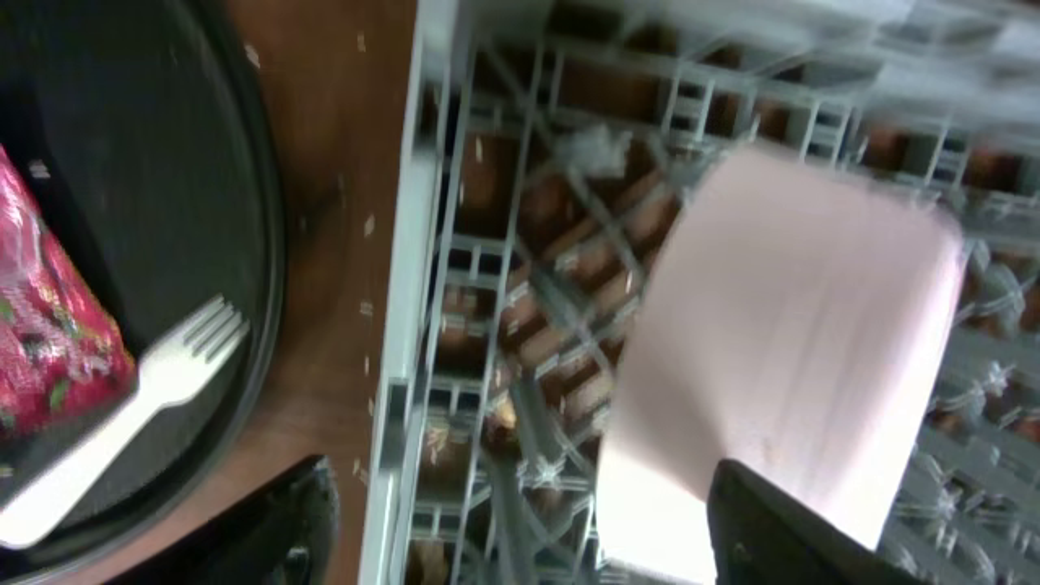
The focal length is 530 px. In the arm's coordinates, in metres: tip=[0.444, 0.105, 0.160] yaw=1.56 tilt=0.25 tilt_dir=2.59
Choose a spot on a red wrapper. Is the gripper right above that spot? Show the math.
Red wrapper: pixel (67, 363)
Where the gripper would land: (473, 296)
Error right in the image ≈ -0.180 m
Error up in the image ≈ -0.026 m
Image right, in the arm's axes = (cos(yaw), sin(yaw)) = (cos(1.56), sin(1.56)) = (0.011, 1.000)
Image up, in the arm's axes = (-sin(yaw), cos(yaw)) = (-1.000, 0.011)
Move = error right * image right + error up * image up = -0.180 * (0.011, 1.000) + (-0.026) * (-1.000, 0.011) = (0.024, -0.180) m
Goal = tip + move = (0.444, 0.105) + (0.024, -0.180) = (0.468, -0.075) m
Length of the move = sqrt(0.024^2 + (-0.180)^2) = 0.182 m
Lined up (within 0.02 m)? 0.182 >= 0.02, so no
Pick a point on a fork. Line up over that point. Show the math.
Fork: pixel (182, 359)
Where the gripper would land: (473, 296)
Error right in the image ≈ -0.132 m
Error up in the image ≈ -0.026 m
Image right, in the arm's axes = (cos(yaw), sin(yaw)) = (cos(1.56), sin(1.56)) = (0.011, 1.000)
Image up, in the arm's axes = (-sin(yaw), cos(yaw)) = (-1.000, 0.011)
Move = error right * image right + error up * image up = -0.132 * (0.011, 1.000) + (-0.026) * (-1.000, 0.011) = (0.025, -0.132) m
Goal = tip + move = (0.444, 0.105) + (0.025, -0.132) = (0.469, -0.027) m
Length of the move = sqrt(0.025^2 + (-0.132)^2) = 0.134 m
Lined up already (within 0.02 m)? 0.134 >= 0.02, so no
